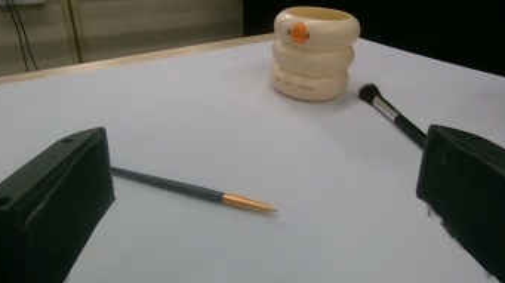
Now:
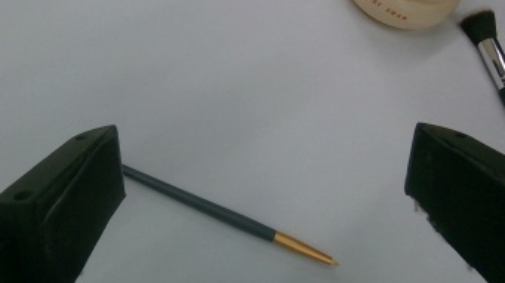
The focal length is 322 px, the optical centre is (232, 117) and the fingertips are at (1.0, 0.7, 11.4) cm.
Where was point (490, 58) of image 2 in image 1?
[381, 107]
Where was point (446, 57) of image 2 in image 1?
[351, 111]
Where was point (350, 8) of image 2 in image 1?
[279, 96]
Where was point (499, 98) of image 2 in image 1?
[394, 125]
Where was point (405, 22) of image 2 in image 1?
[313, 93]
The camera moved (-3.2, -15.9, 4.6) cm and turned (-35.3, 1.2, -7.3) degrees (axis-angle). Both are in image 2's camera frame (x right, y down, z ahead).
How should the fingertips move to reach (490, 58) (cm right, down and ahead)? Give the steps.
Match in image 1: (381, 107)
Lens distortion: small
With the camera's turn undone = (381, 107) rotated by (35.3, -1.2, 7.3) degrees = (420, -98)
Disparity in y = -98 − 58 = -156 px
Pixels from centre = -98 − 117 = -215 px
Depth = (focal length × move down − pixels from centre × move ahead) ÷ disparity = (322 × (-15.9) − (-215) × 4.6) ÷ (-156) = (-5119.8 − (-989)) ÷ (-156) = -4130.8 ÷ (-156) = 26.5 cm
Right of the camera ≈ 21.5 cm
Down from the camera ≈ -4.9 cm
From the fingertips = (right, down, depth) − fingertips = (21.5, -4.9, 26.5) − (1.0, 0.7, 11.4) = (20.5, -5.6, 15.1) cm
If I closed now, would that point be between the fingertips? no
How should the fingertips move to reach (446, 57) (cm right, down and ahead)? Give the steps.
Match in image 1: (351, 111)
Lens distortion: small
With the camera's turn undone = (351, 111) rotated by (35.3, -1.2, 7.3) degrees = (383, -98)
Disparity in y = -98 − 57 = -155 px
Pixels from centre = -98 − 117 = -215 px
Depth = (focal length × move down − pixels from centre × move ahead) ÷ disparity = (322 × (-15.9) − (-215) × 4.6) ÷ (-155) = (-5119.8 − (-989)) ÷ (-155) = -4130.8 ÷ (-155) = 26.7 cm
Right of the camera ≈ 17.9 cm
Down from the camera ≈ -5.1 cm
From the fingertips = (right, down, depth) − fingertips = (17.9, -5.1, 26.7) − (1.0, 0.7, 11.4) = (16.9, -5.8, 15.3) cm
If I closed now, would that point be between the fingertips? no
